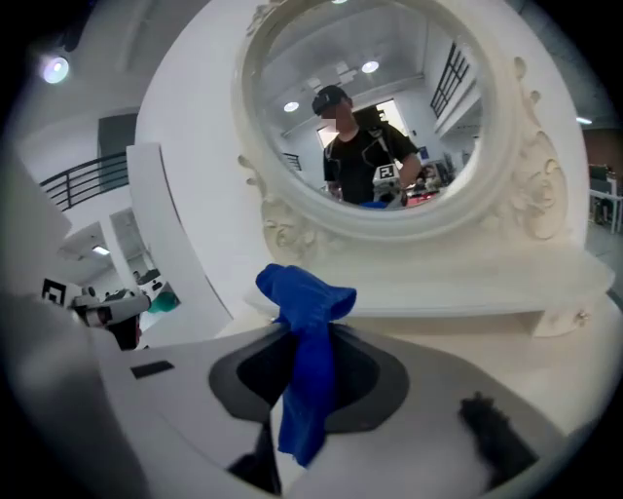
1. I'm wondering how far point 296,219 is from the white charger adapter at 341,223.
I don't see any white charger adapter in this image.
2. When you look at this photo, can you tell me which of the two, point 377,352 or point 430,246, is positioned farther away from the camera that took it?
Point 430,246.
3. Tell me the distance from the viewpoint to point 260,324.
Approx. 14.2 in.
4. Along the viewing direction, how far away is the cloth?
Approx. 3.6 in.
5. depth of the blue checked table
I can't see the blue checked table here.
